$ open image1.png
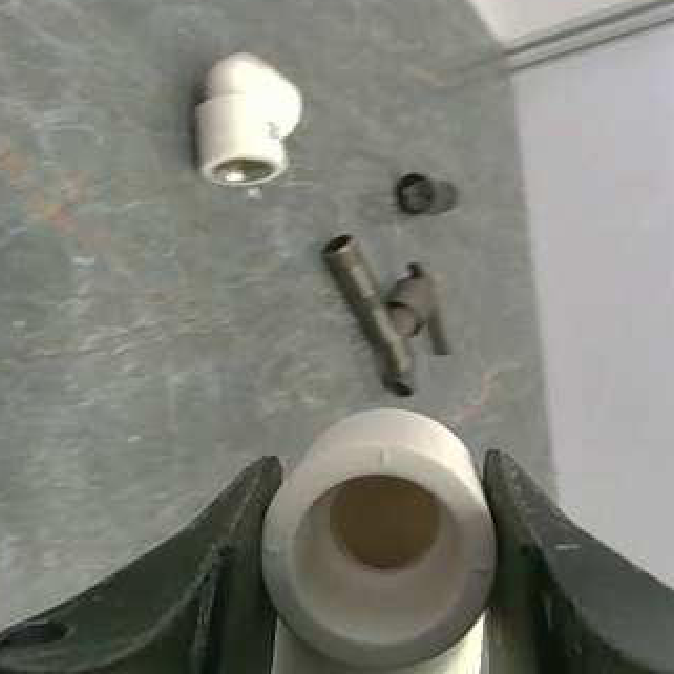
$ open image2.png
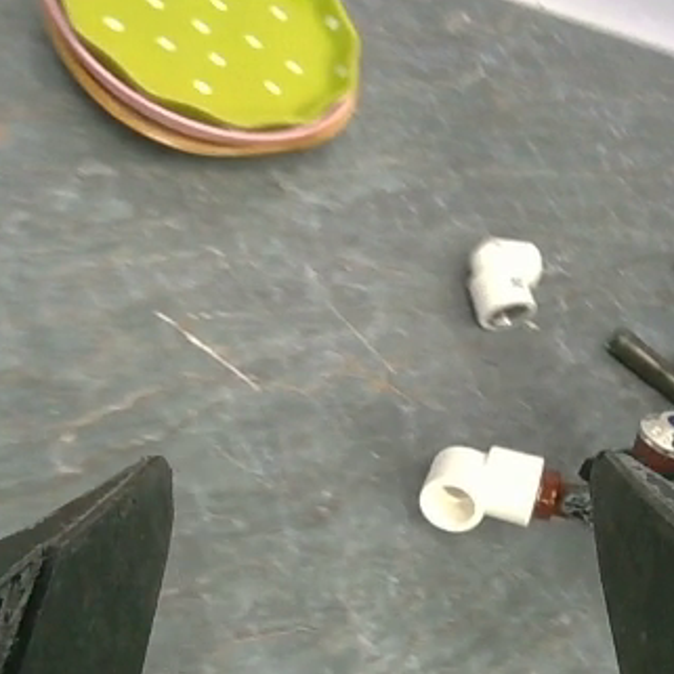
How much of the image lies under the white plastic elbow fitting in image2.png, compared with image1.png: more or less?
less
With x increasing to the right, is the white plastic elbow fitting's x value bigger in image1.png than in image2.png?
no
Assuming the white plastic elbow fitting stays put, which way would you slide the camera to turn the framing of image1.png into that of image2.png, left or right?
left
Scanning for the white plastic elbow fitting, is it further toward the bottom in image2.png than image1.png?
yes
